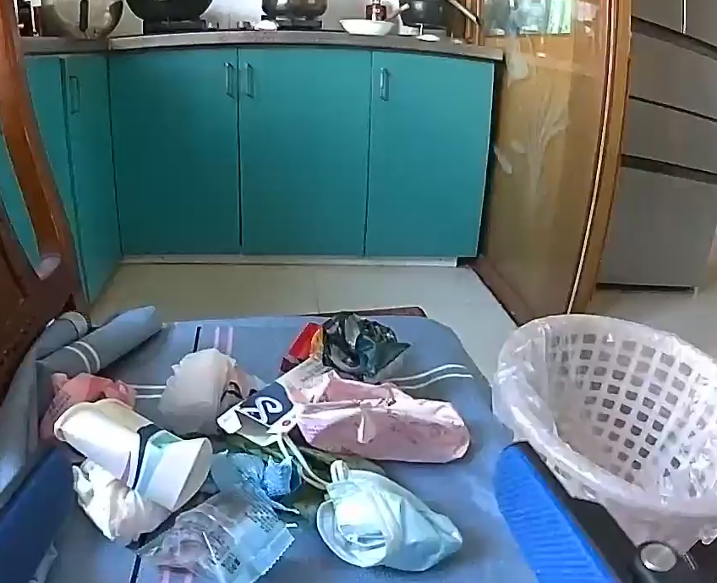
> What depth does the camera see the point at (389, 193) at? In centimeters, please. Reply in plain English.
From the viewpoint of this photo, the point at (389, 193) is 172.9 centimeters away.
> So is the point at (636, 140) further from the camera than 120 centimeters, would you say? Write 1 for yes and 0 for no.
1
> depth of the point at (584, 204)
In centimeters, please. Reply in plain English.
The camera is separated from the point at (584, 204) by 117.8 centimeters.
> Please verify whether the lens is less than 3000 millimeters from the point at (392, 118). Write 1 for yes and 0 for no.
1
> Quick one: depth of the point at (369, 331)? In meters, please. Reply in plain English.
Along the camera's viewing axis, the point at (369, 331) is 0.417 meters out.
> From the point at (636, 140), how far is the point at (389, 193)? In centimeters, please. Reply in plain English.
The distance of the point at (636, 140) from the point at (389, 193) is about 91.6 centimeters.
